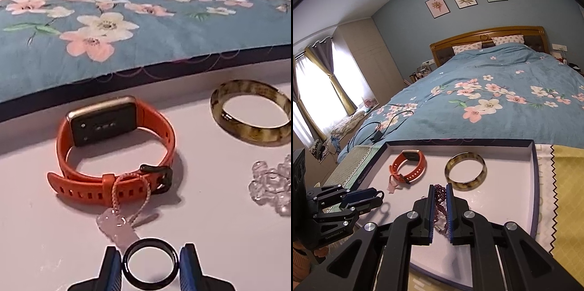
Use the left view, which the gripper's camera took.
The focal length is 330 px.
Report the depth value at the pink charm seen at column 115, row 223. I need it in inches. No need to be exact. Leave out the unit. 6
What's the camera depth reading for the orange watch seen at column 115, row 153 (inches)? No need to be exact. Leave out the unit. 8
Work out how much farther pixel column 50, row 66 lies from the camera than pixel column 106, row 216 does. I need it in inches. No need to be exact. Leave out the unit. 9
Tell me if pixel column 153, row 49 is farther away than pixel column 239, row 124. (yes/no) yes
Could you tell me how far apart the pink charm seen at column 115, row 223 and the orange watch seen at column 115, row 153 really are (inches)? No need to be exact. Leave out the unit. 2
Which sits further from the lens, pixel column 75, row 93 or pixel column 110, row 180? pixel column 75, row 93
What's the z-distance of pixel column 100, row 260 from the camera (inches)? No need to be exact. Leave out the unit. 6
